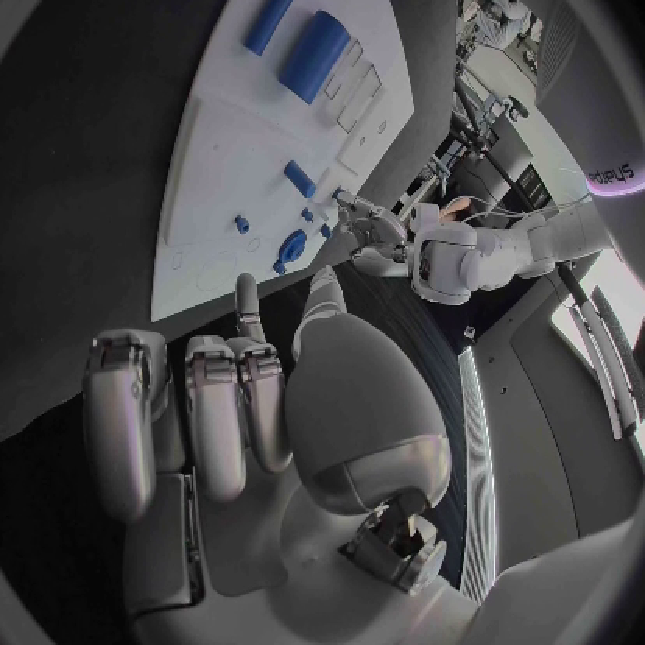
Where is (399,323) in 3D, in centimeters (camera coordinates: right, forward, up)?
(72.6, 191.0, -0.8)

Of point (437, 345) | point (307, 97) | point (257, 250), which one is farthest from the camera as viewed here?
point (437, 345)

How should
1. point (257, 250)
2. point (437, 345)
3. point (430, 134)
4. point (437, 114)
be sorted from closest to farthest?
point (257, 250) < point (437, 114) < point (430, 134) < point (437, 345)

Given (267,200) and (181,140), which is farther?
(267,200)

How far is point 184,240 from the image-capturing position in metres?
0.16

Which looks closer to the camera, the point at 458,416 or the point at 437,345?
the point at 458,416

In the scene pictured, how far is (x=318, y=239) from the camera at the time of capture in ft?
1.49

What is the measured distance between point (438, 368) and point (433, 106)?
227.6 centimetres

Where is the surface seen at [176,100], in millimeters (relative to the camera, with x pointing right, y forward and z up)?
(-96, 89, 123)

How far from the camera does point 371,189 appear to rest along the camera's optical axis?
19.06 inches

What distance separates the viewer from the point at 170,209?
131 mm

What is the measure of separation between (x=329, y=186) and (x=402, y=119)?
19.5 cm

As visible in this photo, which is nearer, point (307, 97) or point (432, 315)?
point (307, 97)

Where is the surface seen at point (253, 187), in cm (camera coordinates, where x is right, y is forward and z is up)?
(-6.8, 18.5, 10.9)

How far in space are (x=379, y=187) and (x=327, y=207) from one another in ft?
0.76

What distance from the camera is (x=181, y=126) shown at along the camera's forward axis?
101 millimetres

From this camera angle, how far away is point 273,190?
21.2cm

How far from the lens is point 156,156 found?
104 mm

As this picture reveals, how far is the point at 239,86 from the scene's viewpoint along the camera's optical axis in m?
0.11

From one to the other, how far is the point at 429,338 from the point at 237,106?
259.8cm

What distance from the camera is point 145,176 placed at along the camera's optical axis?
0.351 feet

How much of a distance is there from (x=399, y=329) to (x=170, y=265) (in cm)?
188.7

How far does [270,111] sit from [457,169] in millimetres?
1864
